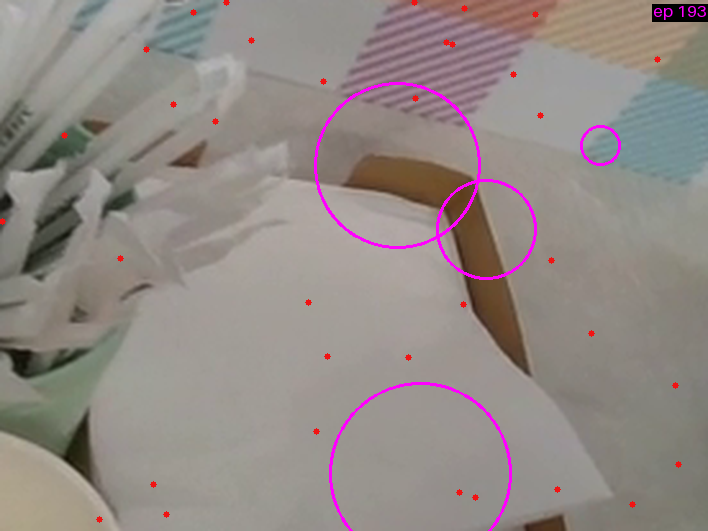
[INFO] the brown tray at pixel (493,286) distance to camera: 51.0 cm
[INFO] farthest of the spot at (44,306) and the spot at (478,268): the spot at (478,268)
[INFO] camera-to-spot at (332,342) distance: 46.1 cm
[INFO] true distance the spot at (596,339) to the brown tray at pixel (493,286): 11.4 cm
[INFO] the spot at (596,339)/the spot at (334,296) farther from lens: the spot at (596,339)
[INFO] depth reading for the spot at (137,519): 35.7 cm
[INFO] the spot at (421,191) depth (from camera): 53.4 cm
